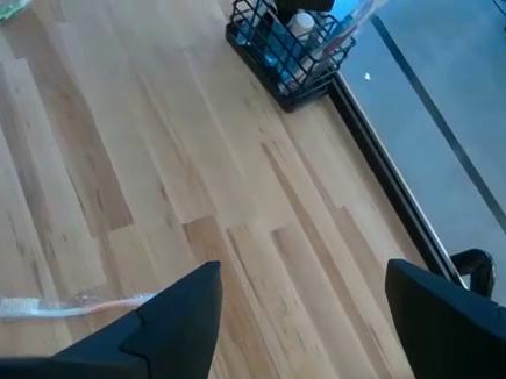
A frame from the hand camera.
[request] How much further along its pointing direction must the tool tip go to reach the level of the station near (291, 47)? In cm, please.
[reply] 41.9
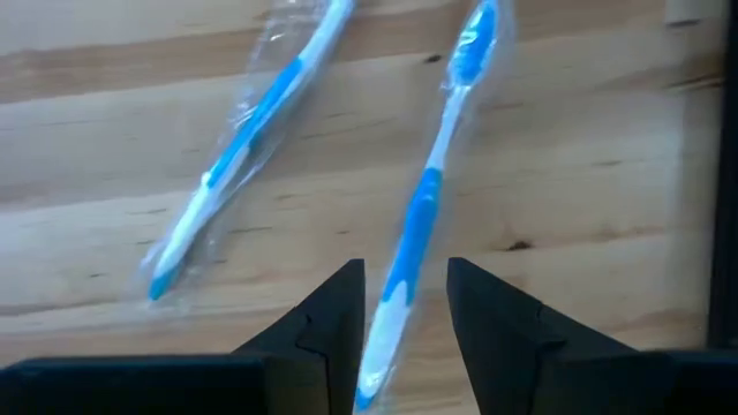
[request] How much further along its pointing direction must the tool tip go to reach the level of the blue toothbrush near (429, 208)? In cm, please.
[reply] 6.0
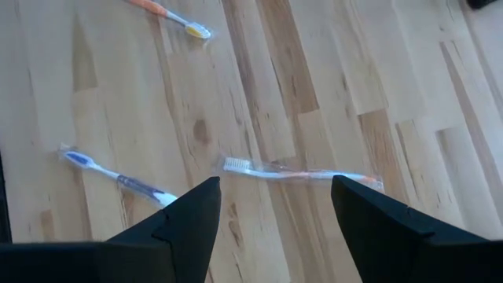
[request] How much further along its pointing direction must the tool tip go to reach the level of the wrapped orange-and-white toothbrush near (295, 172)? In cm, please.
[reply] 18.6
